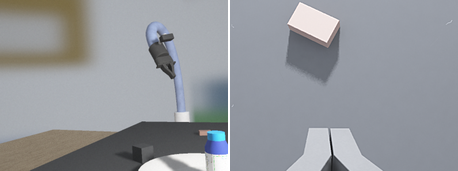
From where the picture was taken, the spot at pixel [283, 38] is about 0.392 meters away.
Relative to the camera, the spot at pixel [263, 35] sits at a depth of 0.394 meters.
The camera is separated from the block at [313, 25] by 0.378 meters.
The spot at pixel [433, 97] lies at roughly 0.375 meters from the camera.
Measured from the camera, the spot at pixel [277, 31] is 0.394 meters away.
